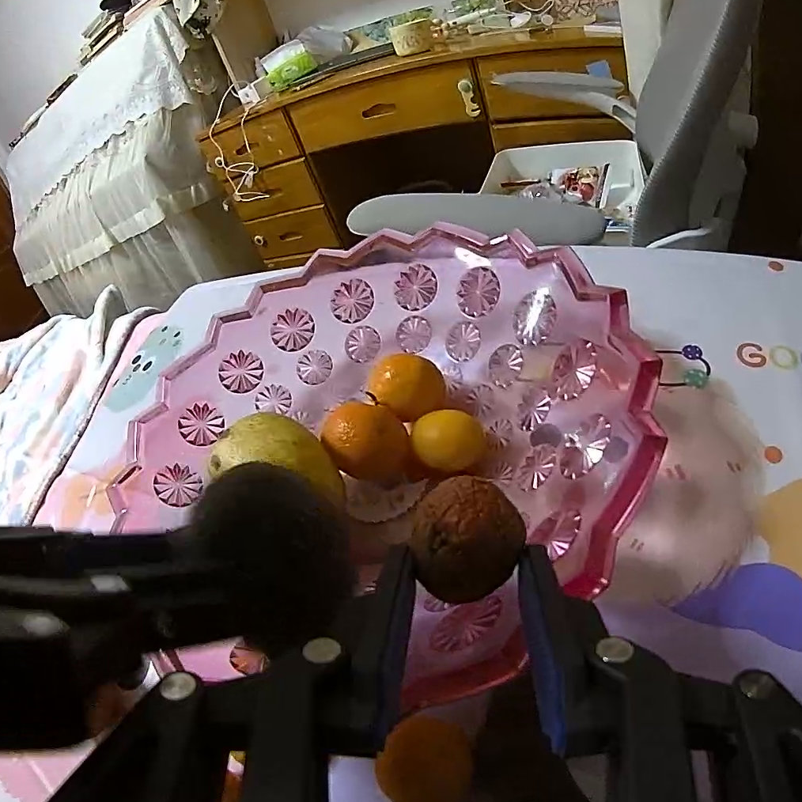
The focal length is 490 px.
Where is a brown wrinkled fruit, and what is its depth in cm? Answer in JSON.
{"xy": [468, 537], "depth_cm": 11.4}
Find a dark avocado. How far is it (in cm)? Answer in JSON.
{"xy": [274, 553], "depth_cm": 10.8}
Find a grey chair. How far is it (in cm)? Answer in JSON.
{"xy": [694, 86], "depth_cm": 27.8}
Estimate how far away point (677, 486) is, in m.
0.219
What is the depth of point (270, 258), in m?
1.391
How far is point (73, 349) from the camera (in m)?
0.801
